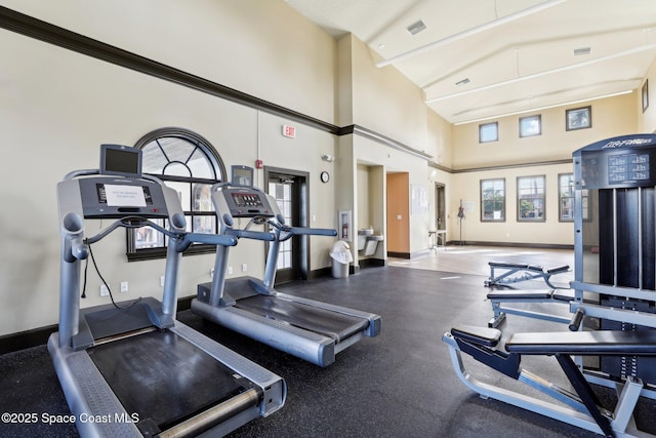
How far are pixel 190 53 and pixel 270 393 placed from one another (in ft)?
14.5

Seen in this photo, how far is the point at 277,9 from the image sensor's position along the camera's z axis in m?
5.47

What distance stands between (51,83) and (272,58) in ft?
10.6

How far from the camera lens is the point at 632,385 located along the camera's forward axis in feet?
5.54

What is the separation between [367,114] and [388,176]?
232 centimetres

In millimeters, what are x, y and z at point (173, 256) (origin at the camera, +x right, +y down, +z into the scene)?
(-1449, 356, 2918)

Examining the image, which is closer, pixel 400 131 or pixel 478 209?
pixel 400 131

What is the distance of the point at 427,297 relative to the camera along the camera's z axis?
188 inches

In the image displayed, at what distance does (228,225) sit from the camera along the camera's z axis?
344cm

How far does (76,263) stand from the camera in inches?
94.0

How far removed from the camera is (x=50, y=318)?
320 centimetres

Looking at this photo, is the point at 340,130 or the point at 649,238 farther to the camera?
the point at 340,130

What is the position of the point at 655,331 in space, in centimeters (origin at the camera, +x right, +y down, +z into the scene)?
(169, 58, 160)

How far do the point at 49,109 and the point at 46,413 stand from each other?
112 inches

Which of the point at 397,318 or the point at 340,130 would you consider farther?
the point at 340,130

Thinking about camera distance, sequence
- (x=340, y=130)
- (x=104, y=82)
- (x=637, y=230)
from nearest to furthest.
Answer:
1. (x=637, y=230)
2. (x=104, y=82)
3. (x=340, y=130)

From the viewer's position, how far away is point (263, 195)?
3.89 meters

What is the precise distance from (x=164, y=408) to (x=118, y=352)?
3.34 ft

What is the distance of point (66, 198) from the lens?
93.8 inches

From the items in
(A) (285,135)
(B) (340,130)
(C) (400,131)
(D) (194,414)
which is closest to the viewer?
(D) (194,414)

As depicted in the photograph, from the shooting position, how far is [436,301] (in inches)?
182

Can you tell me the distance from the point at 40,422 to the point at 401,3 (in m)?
7.02

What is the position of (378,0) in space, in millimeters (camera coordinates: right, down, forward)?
(899, -3867, 5504)
